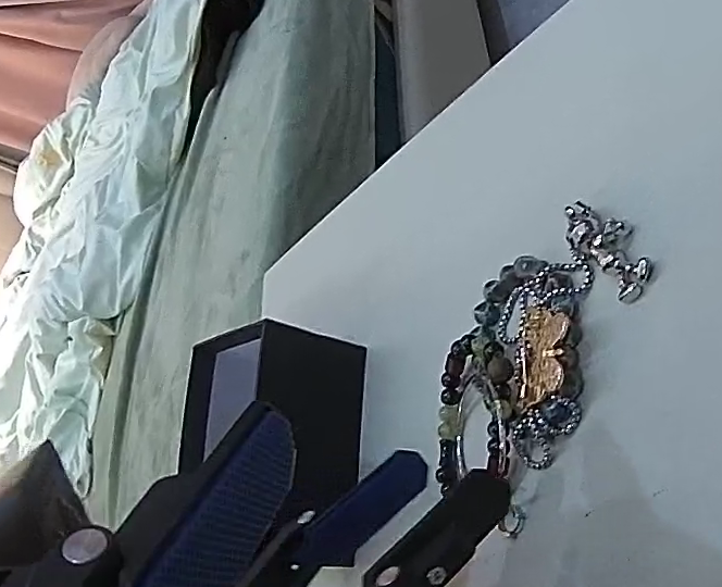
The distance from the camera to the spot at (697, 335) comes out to nineteen centimetres.
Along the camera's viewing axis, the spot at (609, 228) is twenty-three centimetres out.
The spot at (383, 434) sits thirty-three centimetres from the camera.
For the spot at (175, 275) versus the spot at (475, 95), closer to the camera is the spot at (475, 95).
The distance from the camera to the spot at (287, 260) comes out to forty-eight centimetres.
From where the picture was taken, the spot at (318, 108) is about sixty-five centimetres away.
